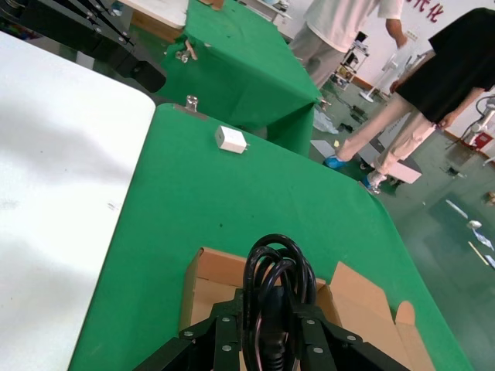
1. From this vantage point, how far off is the small white block located at <230, 139>?
60.1 centimeters
2. will need to grip the small white block located at <230, 139>, how wide is it
6.4 centimeters
